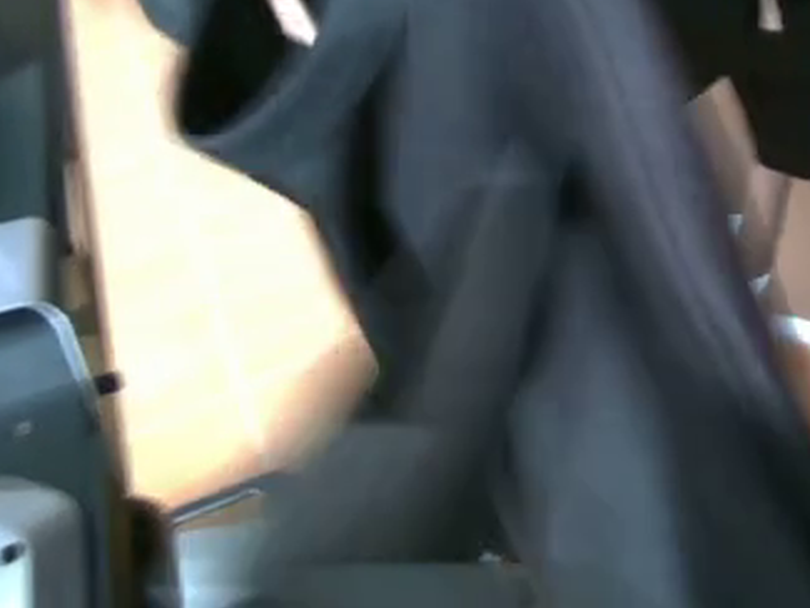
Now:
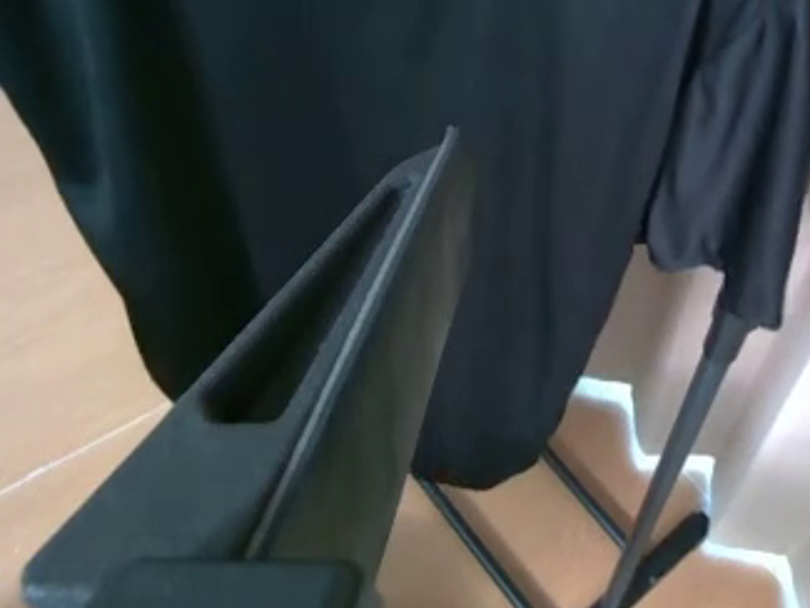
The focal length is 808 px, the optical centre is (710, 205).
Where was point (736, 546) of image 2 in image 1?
out of view
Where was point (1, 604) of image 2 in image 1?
[295, 458]
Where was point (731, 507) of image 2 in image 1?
out of view
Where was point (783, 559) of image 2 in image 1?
out of view
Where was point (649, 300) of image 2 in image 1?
out of view
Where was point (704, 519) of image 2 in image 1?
out of view
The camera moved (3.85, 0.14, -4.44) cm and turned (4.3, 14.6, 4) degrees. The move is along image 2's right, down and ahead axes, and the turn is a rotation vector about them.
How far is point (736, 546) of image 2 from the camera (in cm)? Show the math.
In image 1: out of view, so can't triangulate
Depth by eye: about 128.1 cm
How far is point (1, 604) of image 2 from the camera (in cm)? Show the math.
In image 1: (295, 458)
Lens distortion: too large to triangulate
Depth by eye: about 91.9 cm
